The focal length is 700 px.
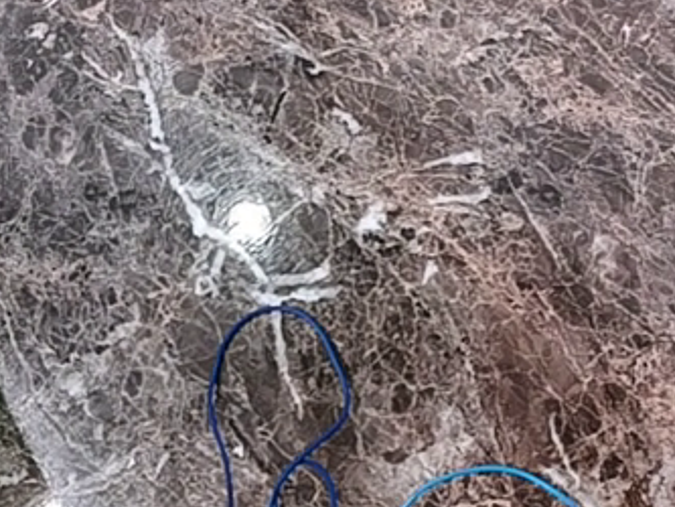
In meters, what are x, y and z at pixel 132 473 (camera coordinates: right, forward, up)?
(-0.078, 0.250, -0.084)

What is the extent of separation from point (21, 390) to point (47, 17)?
0.207m

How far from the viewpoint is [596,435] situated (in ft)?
0.733

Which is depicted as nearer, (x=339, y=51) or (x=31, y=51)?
(x=339, y=51)

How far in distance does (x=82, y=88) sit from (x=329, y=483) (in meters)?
0.223

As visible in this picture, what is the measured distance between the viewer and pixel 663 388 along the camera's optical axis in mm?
224

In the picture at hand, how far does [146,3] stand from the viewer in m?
0.335

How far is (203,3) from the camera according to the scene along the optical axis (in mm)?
326

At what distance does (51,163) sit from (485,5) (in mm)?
214

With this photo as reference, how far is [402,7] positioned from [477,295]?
0.139 metres

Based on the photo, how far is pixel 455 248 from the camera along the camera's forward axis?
257 mm

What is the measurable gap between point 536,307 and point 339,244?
0.078 meters

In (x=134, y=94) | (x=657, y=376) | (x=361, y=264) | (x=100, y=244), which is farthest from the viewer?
(x=134, y=94)

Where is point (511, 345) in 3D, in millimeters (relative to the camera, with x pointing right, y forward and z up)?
(62, 240, -32)

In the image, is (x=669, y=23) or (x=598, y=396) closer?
(x=598, y=396)

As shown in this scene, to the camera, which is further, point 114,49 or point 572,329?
point 114,49

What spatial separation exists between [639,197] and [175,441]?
200 millimetres

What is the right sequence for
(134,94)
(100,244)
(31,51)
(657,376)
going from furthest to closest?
(31,51) → (134,94) → (100,244) → (657,376)

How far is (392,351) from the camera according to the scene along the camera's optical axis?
9.76 inches

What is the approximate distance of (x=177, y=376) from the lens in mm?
260

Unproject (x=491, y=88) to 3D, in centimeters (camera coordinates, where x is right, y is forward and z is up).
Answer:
(6.4, 27.8, 6.8)

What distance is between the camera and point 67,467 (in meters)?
0.255

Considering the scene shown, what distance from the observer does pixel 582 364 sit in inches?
9.17
